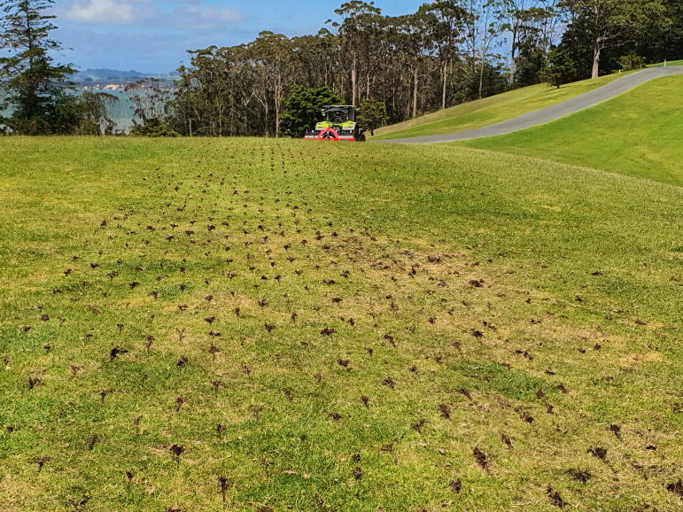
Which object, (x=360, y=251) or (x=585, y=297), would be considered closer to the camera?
(x=585, y=297)

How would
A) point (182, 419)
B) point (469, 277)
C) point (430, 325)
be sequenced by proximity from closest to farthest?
1. point (182, 419)
2. point (430, 325)
3. point (469, 277)

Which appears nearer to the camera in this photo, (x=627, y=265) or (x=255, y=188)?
(x=627, y=265)

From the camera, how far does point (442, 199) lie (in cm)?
1398

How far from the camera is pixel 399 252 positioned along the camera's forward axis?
9932mm

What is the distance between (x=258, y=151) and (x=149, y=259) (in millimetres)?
12380

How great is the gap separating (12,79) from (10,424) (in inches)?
1538

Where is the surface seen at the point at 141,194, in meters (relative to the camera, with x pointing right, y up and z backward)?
(-4.61, 1.42, -12.90)

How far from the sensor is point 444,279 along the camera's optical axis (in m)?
8.68

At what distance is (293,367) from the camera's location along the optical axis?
18.4 feet

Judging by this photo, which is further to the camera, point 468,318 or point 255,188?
point 255,188

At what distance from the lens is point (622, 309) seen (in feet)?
25.3

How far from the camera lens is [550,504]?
4.00 m

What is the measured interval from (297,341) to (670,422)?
3.50 metres

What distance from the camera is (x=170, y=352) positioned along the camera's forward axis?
5666mm

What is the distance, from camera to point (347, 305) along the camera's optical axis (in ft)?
24.2

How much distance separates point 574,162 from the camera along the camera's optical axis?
26991mm

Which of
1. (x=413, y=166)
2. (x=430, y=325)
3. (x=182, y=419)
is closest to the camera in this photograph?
(x=182, y=419)

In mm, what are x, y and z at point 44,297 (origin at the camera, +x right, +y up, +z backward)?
(-3588, -498, -6698)

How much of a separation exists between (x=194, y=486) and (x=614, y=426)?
3466mm

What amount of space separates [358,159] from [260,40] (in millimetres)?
58572

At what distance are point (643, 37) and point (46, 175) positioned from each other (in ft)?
263

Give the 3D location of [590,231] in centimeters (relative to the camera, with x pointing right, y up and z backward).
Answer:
(495, 49, -1178)
